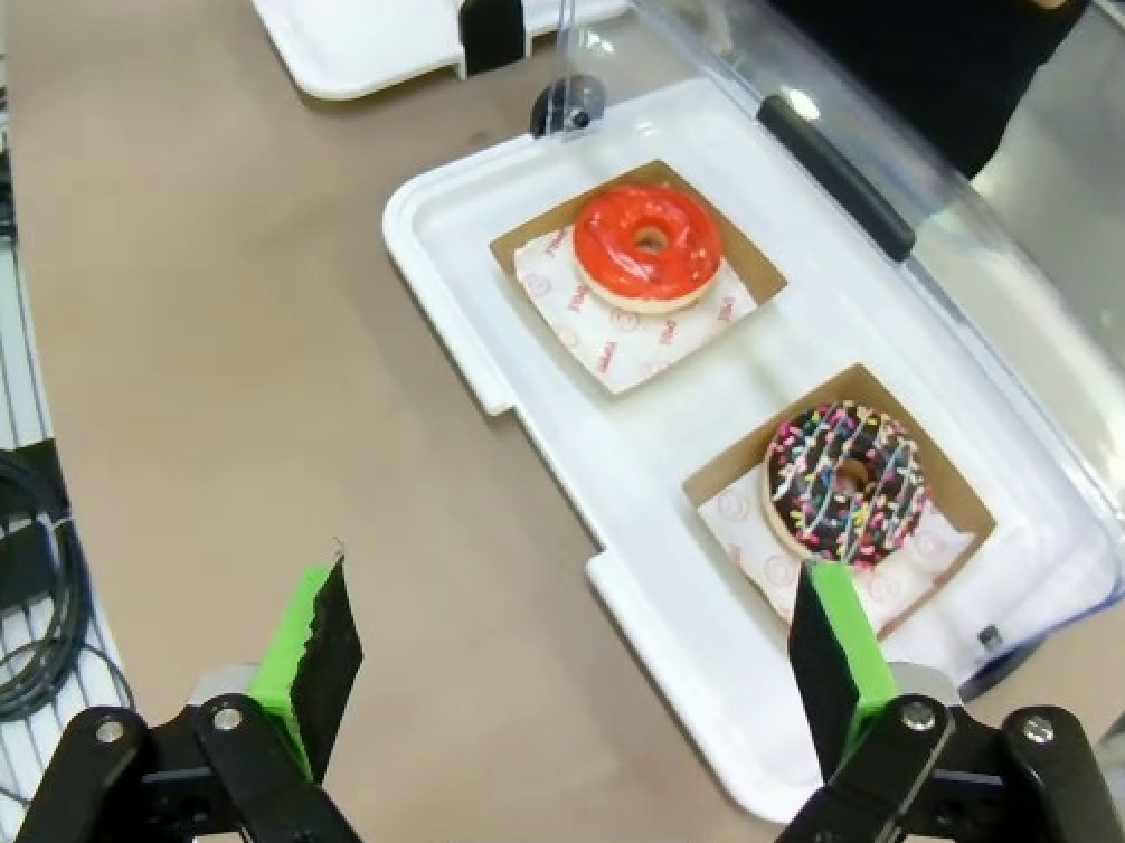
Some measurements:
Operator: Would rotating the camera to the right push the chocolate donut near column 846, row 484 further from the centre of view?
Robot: no
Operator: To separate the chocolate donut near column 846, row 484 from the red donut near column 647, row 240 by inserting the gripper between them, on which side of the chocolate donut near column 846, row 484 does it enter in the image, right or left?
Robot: left
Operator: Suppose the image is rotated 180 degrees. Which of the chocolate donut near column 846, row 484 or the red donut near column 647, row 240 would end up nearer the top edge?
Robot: the chocolate donut
